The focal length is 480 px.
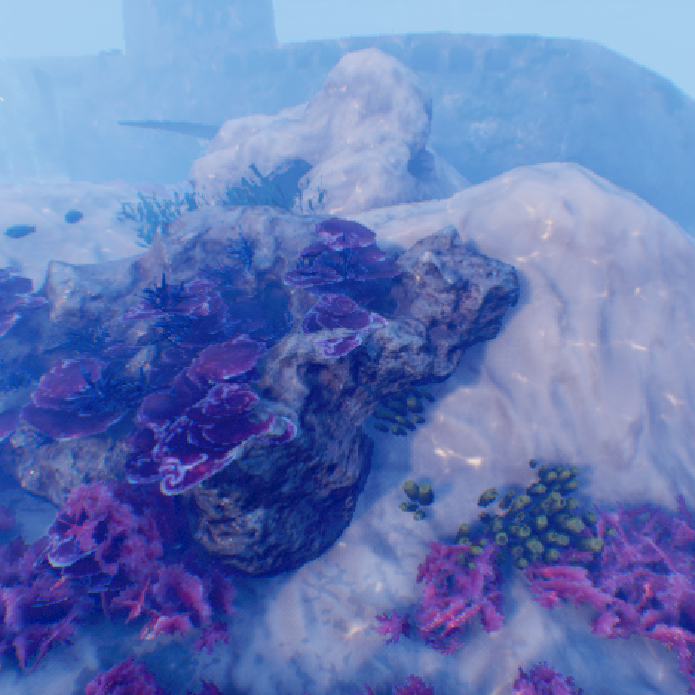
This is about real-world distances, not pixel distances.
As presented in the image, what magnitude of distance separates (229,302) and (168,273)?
1279mm

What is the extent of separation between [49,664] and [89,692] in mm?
878

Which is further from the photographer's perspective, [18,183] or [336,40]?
[18,183]

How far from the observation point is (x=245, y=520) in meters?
5.40

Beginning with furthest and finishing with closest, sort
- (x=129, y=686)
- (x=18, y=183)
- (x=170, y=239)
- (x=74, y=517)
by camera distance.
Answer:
(x=18, y=183) → (x=170, y=239) → (x=74, y=517) → (x=129, y=686)

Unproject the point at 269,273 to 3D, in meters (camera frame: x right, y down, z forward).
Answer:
(-1.35, -1.28, 8.20)

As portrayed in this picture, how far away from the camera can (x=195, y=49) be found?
876 inches

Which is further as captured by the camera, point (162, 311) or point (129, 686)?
point (162, 311)

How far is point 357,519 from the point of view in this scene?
6.82 m

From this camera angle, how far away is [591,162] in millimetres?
15445

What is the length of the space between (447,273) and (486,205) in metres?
1.96

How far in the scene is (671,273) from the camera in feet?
23.9

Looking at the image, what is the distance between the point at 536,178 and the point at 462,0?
6178 centimetres

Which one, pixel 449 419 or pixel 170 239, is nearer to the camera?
pixel 449 419

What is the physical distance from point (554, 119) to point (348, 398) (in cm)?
1428

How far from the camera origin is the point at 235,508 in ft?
17.5

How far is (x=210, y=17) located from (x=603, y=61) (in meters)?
18.1

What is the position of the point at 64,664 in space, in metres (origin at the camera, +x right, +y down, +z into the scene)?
(-2.86, 3.20, 4.89)

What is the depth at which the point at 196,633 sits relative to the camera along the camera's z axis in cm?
538

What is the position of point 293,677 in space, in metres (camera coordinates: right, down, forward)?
(-0.57, 3.48, 5.07)

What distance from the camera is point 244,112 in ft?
69.0

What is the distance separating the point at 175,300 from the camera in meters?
6.60

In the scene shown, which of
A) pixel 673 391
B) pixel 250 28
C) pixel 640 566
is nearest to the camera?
pixel 640 566
